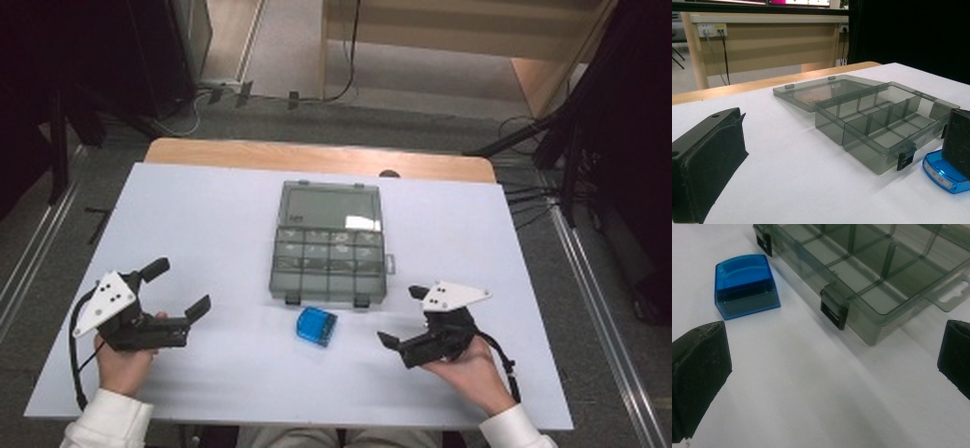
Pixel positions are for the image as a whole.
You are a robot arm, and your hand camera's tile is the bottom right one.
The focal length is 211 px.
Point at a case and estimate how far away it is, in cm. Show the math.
Pixel: (745, 287)
Endpoints: (714, 292), (772, 278)
Size in pixels = √((772 − 714)² + (292 − 278)²) = 60 px
True size ≈ 4.9 cm
Distance = focal length × true size ÷ size in pixels = 211 × 4.9 ÷ 60 = 17.2 cm
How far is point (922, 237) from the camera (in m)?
0.216
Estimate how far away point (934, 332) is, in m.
0.168
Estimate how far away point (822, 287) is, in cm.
16.9
